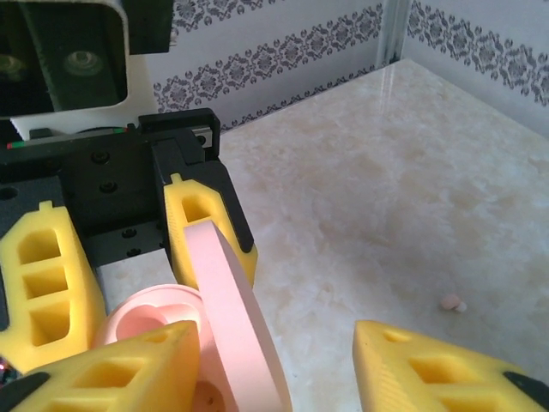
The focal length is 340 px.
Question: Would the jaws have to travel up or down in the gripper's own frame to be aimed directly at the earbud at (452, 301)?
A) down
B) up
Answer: A

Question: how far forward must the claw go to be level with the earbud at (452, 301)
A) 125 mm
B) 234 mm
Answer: B

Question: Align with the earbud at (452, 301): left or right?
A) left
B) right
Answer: B

